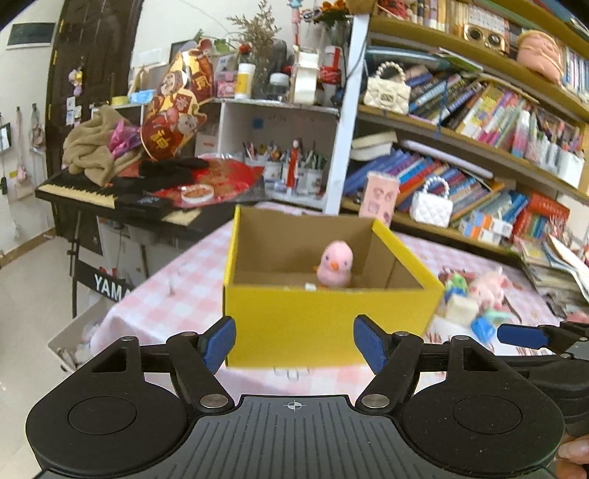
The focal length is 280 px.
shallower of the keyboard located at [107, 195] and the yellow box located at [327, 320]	yellow box
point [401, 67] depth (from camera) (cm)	61
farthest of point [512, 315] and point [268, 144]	point [268, 144]
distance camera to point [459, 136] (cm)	62
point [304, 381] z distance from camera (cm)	29
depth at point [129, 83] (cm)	106
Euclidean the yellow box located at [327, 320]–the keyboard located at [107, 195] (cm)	78
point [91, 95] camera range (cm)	115
